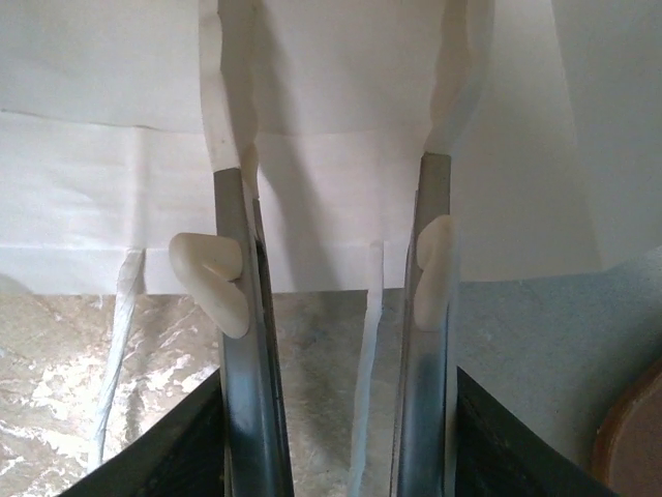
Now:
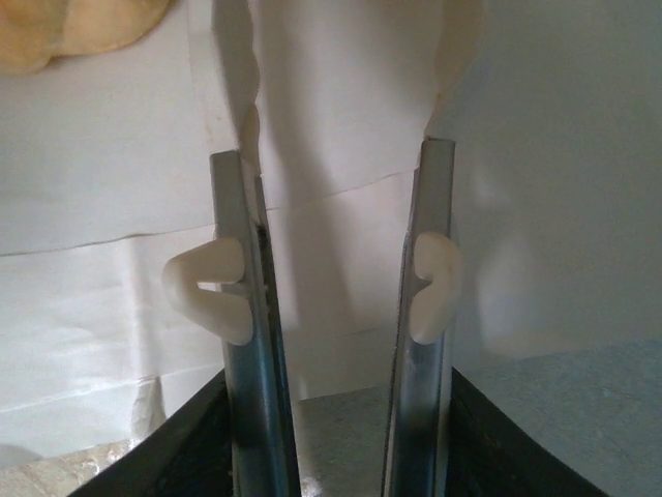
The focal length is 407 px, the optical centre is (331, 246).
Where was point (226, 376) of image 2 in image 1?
on the gripper
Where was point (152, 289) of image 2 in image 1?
[151, 171]
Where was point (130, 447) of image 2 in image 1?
[115, 297]
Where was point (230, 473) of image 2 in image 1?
on the gripper
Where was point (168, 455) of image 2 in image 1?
on the gripper
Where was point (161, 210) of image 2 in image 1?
[168, 109]
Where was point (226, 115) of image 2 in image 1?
moved
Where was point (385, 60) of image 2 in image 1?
out of view
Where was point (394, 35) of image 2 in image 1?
out of view
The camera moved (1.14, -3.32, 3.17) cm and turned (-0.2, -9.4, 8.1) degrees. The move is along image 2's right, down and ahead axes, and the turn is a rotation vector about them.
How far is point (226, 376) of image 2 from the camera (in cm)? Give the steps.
In image 1: it moves with the camera, so can't triangulate
Estimated depth ~ 8.0 cm
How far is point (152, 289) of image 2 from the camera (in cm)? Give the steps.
In image 1: (151, 171)
Lens distortion: small
With the camera's turn undone = (151, 171) rotated by (0.2, 9.4, -8.1) degrees = (218, 194)
Parallax in y = 194 - 289 = -95 px
Pixels from centre = 194 - 246 = -52 px
Depth = (focal length * move down - pixels from centre * move ahead) / parallax = (407 * (-3.32) - (-52) * 3.17) / (-95) = (-1351.24 - (-164.84)) / (-95) = -1186.4 / (-95) = 12.5 cm
